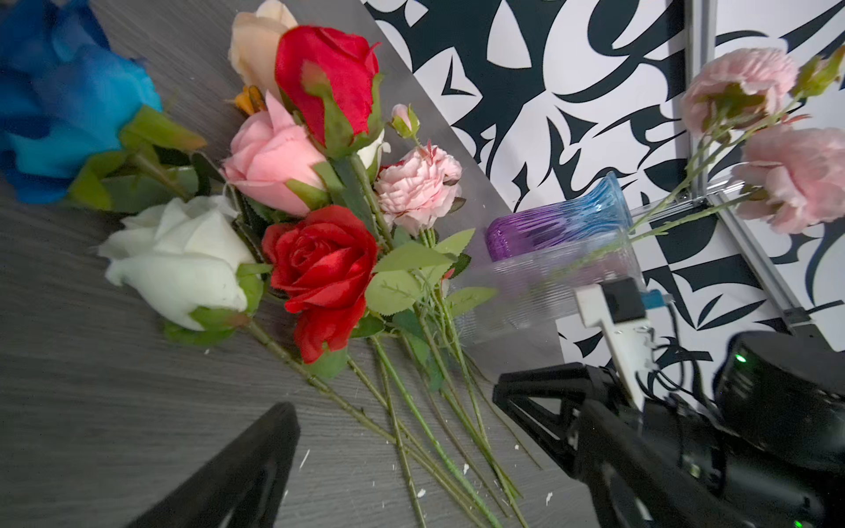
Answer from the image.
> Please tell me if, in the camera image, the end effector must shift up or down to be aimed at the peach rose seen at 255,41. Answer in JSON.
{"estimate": "up"}
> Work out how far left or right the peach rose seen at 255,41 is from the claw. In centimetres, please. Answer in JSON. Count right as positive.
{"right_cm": -9.7}
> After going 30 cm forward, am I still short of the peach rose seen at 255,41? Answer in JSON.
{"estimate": false}
